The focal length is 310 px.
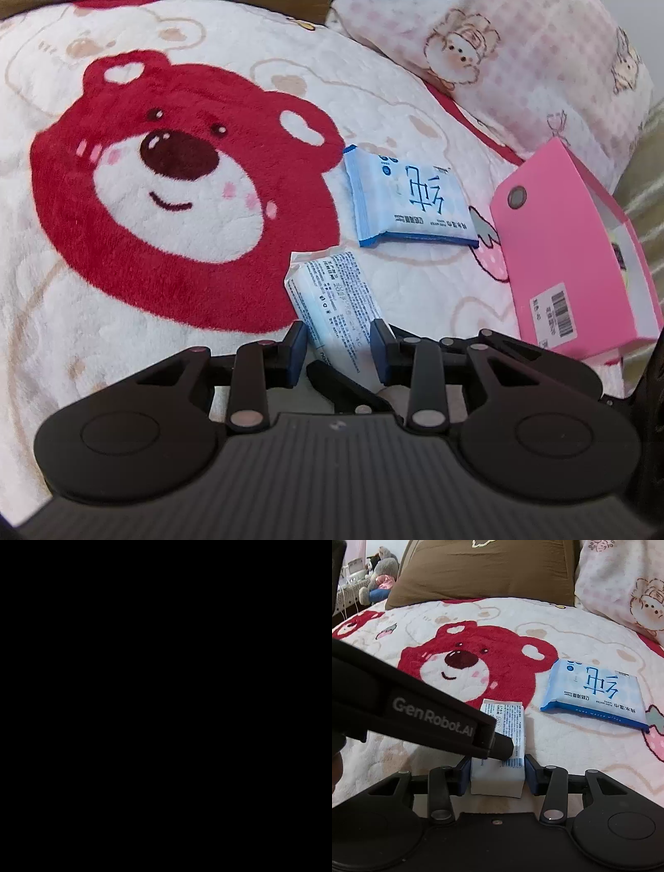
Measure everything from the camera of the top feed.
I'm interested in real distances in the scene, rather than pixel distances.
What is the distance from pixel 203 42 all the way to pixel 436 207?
0.875ft

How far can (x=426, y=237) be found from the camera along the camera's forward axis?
0.744ft

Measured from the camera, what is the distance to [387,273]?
20.6cm

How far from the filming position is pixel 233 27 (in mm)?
253

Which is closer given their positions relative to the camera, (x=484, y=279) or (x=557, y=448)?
(x=557, y=448)

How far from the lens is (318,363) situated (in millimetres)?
143

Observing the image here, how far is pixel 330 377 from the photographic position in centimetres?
13.6

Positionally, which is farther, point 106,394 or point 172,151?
point 172,151

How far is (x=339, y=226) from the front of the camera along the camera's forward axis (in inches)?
8.12

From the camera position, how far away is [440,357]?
0.086 metres

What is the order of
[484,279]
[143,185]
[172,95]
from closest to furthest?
[143,185] < [172,95] < [484,279]

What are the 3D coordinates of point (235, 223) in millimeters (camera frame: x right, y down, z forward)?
(-57, -18, 171)

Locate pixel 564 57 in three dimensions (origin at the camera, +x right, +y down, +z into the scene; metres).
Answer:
(0.360, -0.311, 0.305)

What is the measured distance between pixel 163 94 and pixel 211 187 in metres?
0.099

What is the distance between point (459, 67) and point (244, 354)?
44.5cm

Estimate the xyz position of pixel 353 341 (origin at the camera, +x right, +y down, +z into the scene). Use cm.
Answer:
(0.9, 4.2, 14.8)

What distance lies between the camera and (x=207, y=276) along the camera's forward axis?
0.489 ft

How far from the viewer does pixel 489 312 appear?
0.232m

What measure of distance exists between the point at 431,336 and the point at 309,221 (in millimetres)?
111

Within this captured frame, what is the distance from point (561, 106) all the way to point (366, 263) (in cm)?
45.1

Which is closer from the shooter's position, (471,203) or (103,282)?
(103,282)

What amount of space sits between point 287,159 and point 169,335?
0.142 meters

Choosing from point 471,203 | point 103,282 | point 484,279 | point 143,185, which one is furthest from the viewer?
point 471,203
